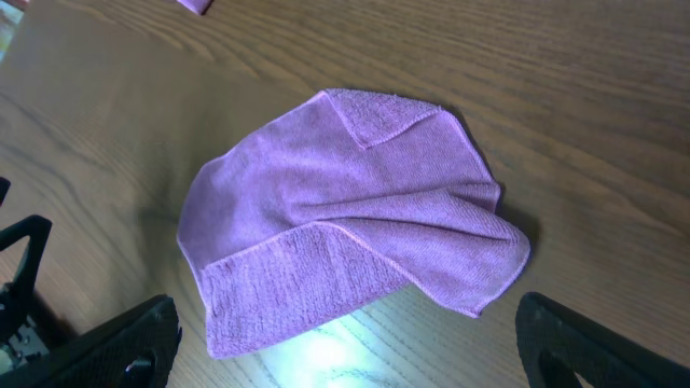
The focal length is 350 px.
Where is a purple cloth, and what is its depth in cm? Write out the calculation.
Position in the image: (339, 210)
Opposite edges: (328, 91), (363, 304)
Size in the image = √((363 - 328)² + (304 - 91)²) = 216 px
True size ≈ 19.2 cm
Distance from the camera = focal length × true size / size in the image = 350 × 19.2 / 216 = 31.1 cm
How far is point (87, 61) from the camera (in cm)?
51.4
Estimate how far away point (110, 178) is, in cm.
44.8
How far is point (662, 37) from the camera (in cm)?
23.7
